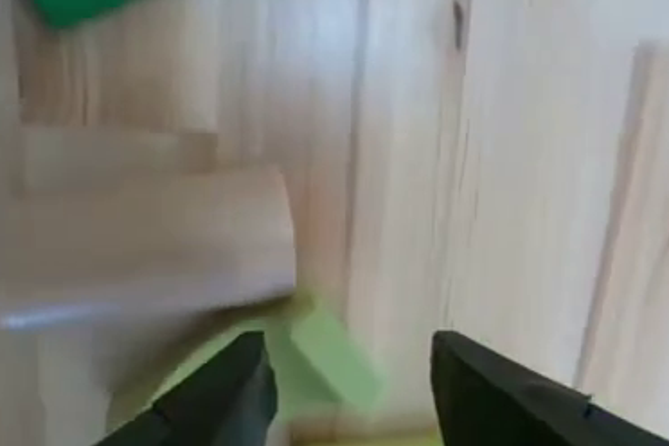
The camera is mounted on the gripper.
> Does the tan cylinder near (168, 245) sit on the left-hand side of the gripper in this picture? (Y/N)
Y
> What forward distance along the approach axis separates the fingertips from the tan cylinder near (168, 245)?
Close to 1.5 centimeters.
